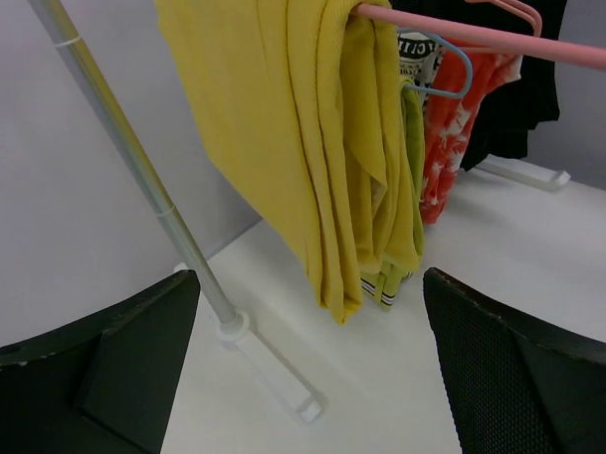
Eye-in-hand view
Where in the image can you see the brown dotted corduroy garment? Brown dotted corduroy garment not found.
Which one is closer to the lens, the point at (173,87) or the point at (177,222), in this image? The point at (177,222).
From this vantage point, how far off is the red-orange garment, in inches? 18.1 inches.
Where in the image can you see a rack? (131,150)
